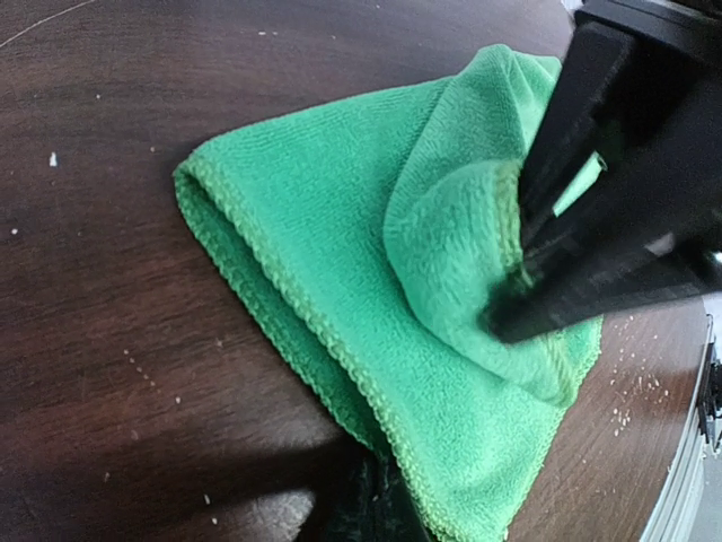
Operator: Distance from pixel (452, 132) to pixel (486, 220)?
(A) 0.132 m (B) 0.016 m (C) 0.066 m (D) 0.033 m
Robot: C
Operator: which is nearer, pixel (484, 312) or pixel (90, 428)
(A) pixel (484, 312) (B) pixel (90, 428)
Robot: B
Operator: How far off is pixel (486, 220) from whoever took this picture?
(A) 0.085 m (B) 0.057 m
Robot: A
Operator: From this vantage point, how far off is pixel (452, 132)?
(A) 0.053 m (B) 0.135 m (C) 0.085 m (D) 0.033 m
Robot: B
